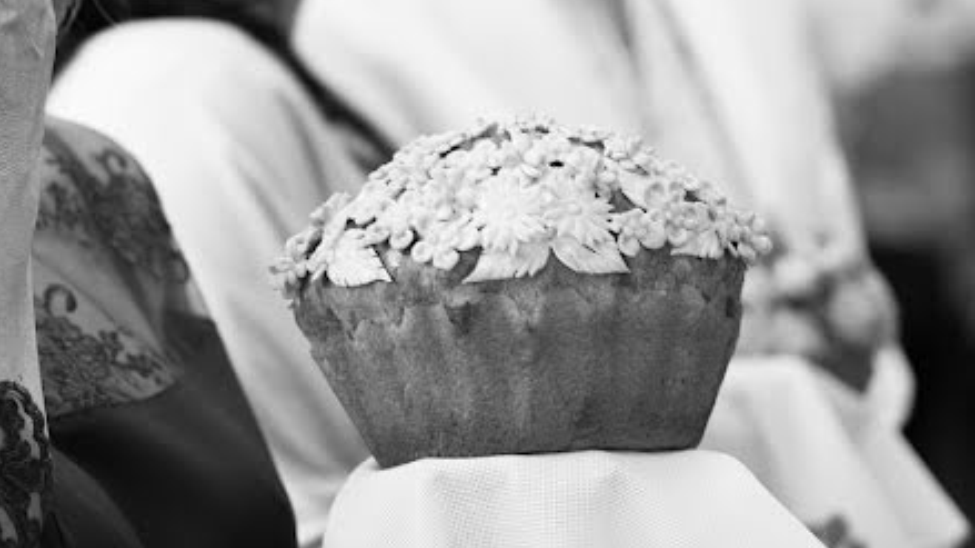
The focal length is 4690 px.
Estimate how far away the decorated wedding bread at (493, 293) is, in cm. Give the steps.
Opposite edges: (284, 250), (770, 250)
Real size ≈ 20.5 cm
Apparent size = 770 − 284 = 486 px
Distance = focal length × real size ÷ apparent size = 4690 × 20.5 ÷ 486 = 197.8 cm
